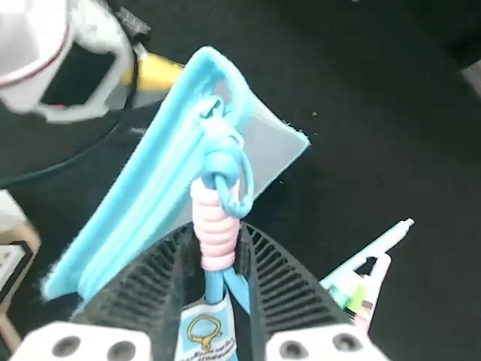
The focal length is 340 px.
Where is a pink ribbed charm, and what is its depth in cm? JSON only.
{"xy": [216, 229], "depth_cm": 11.7}
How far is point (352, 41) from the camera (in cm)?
39.2
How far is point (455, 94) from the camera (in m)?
0.402
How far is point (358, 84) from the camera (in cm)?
38.3
